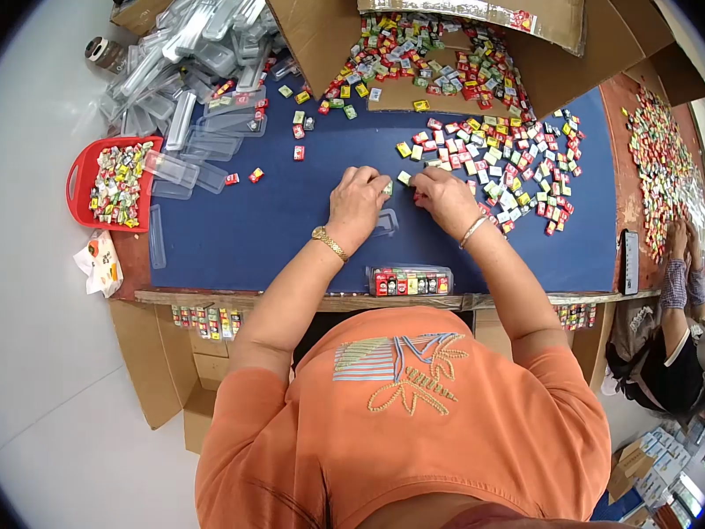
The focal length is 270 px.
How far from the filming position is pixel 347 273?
1.554ft

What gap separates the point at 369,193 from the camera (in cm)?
37.8

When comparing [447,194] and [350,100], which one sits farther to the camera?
[350,100]

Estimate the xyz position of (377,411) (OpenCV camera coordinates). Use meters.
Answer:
(0.022, 0.129, 0.213)

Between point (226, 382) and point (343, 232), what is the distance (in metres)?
0.25

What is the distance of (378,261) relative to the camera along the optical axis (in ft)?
1.52

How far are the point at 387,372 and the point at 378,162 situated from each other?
344 mm

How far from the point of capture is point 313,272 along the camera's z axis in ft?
1.21

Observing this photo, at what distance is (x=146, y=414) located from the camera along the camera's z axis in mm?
548

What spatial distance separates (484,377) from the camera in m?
0.22

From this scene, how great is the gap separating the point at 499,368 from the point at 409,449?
0.13 meters

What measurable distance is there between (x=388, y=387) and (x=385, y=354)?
0.04m

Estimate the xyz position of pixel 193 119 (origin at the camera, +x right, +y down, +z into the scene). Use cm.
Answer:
(-33.1, -30.4, 43.6)

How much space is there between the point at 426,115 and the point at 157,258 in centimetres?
61.8

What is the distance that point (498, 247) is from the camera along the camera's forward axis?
344 mm

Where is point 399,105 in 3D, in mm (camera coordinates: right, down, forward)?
(84, -288, 426)

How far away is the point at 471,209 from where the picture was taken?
1.183 ft

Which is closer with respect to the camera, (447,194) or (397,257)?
(447,194)

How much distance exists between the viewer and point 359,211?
0.39 meters

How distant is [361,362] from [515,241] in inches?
15.00
